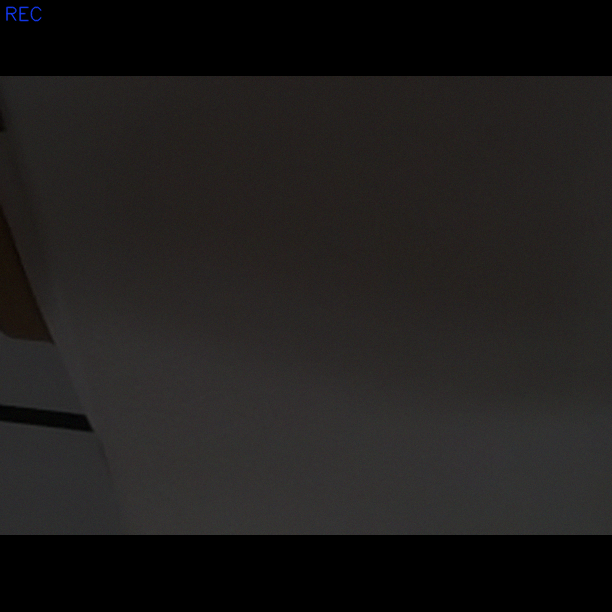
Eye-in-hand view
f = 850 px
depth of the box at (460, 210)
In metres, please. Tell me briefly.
Roughly 0.15 meters from the viewpoint.
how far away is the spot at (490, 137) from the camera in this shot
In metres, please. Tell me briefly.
Approximately 0.15 meters.
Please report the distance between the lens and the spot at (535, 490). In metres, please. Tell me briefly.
Roughly 0.14 meters from the viewpoint.
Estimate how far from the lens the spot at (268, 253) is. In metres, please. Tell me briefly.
About 0.15 meters.
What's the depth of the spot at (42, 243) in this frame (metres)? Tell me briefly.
0.16 meters.
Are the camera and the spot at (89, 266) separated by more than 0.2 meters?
No
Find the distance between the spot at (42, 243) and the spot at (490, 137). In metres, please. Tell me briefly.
Around 0.08 meters, point to point.
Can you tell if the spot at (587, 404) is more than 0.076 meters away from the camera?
Yes
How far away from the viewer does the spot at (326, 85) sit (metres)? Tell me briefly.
Maybe 0.15 meters.
